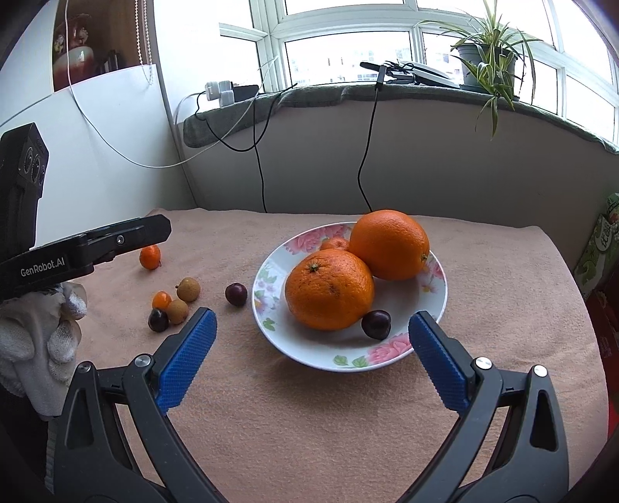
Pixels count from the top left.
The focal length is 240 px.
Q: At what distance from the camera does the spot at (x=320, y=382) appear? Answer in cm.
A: 16.2 cm
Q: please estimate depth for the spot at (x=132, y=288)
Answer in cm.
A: 28.4 cm
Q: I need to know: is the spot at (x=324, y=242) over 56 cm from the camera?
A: no
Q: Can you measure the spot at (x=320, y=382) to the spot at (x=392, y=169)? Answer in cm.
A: 39.4 cm
